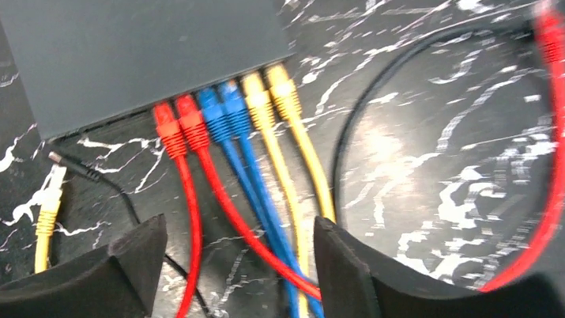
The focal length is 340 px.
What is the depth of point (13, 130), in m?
0.221
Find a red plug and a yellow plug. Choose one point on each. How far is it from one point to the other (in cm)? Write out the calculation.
Red plug: at (192, 123), depth ~ 21.1 cm
Yellow plug: at (50, 207), depth ~ 21.2 cm
Offset across the image ~ 10.3 cm
Depth offset = 21.2 - 21.1 = 0.1 cm
Distance = sqrt(offset across the image**2 + depth offset**2) = sqrt(10.3**2 + 0.1**2) = 10.3 cm
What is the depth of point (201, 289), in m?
0.222
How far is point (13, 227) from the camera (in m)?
0.218
